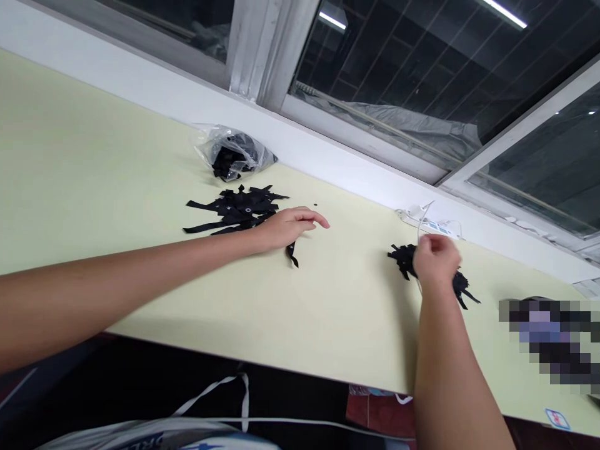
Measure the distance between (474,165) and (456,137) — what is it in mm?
226

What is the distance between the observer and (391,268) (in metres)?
0.41

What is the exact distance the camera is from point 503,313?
425 millimetres

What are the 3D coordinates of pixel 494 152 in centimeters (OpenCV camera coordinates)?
(58.5, -29.0, 50.6)

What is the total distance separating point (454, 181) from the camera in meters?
0.62

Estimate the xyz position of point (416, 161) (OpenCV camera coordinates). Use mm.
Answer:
(414, -297, 645)

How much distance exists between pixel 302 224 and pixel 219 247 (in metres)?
0.12

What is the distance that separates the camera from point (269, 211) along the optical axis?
16.81 inches

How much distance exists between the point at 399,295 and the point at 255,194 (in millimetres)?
403

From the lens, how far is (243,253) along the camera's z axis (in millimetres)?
274

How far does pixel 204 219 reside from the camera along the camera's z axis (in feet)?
1.20

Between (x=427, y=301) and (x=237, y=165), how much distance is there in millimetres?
480

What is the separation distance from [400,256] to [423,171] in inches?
17.38

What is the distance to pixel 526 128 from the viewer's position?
0.44 m

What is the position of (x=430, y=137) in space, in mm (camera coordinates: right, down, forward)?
(536, -479, 734)

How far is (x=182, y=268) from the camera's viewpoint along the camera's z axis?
0.787 feet

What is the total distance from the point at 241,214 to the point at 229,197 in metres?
0.06

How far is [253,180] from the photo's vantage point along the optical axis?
0.50 m
